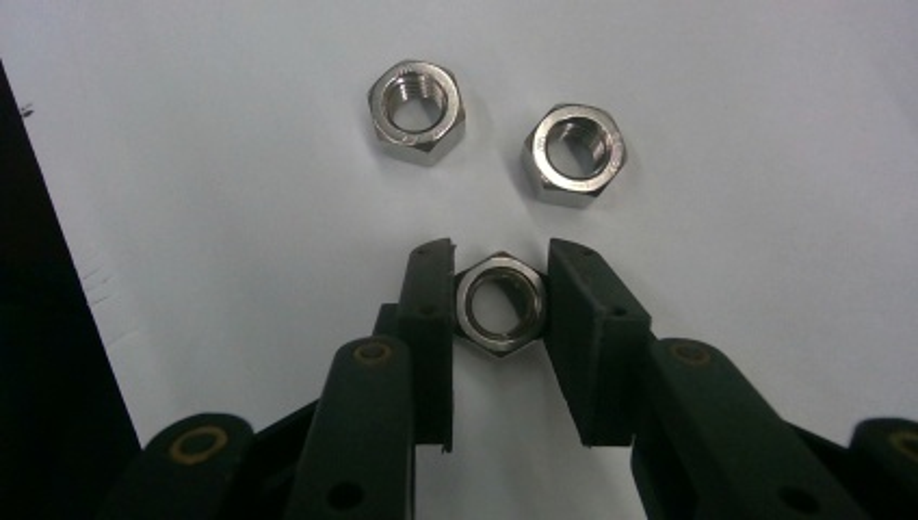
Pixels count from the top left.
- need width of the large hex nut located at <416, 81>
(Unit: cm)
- 2.0cm.
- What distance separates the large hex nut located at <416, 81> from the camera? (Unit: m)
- 0.109m.
